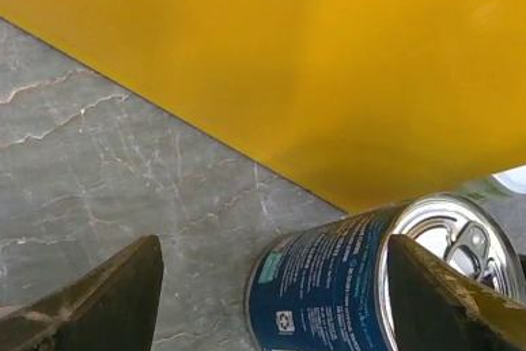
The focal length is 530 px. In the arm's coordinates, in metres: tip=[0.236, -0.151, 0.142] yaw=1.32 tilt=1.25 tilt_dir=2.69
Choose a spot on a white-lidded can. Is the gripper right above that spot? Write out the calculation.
White-lidded can: at (523, 180)
Where the gripper would land: (134, 290)
Gap right in the picture ≈ 0.188 m
Gap up in the picture ≈ 0.061 m
Picture right, in the arm's axes = (cos(yaw), sin(yaw)) = (cos(1.32), sin(1.32)) = (0.248, 0.969)
Picture up, in the arm's axes = (-sin(yaw), cos(yaw)) = (-0.969, 0.248)
Move = gap right × picture right + gap up × picture up = 0.188 × (0.248, 0.969) + 0.061 × (-0.969, 0.248) = (-0.012, 0.197) m
Goal = tip + move = (0.236, -0.151) + (-0.012, 0.197) = (0.224, 0.046) m
Distance to move = √((-0.012)² + 0.197²) = 0.197 m
Lined up (within 0.02 m)? 0.197 ≥ 0.02, so no
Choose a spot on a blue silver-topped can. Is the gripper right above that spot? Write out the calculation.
Blue silver-topped can: at (318, 308)
Where the gripper would land: (134, 290)
Gap right in the picture ≈ 0.060 m
Gap up in the picture ≈ -0.012 m
Picture right, in the arm's axes = (cos(yaw), sin(yaw)) = (cos(1.32), sin(1.32)) = (0.248, 0.969)
Picture up, in the arm's axes = (-sin(yaw), cos(yaw)) = (-0.969, 0.248)
Move = gap right × picture right + gap up × picture up = 0.060 × (0.248, 0.969) + (-0.012) × (-0.969, 0.248) = (0.027, 0.055) m
Goal = tip + move = (0.236, -0.151) + (0.027, 0.055) = (0.263, -0.096) m
Distance to move = √(0.027² + 0.055²) = 0.061 m
Lined up (within 0.02 m)? 0.061 ≥ 0.02, so no
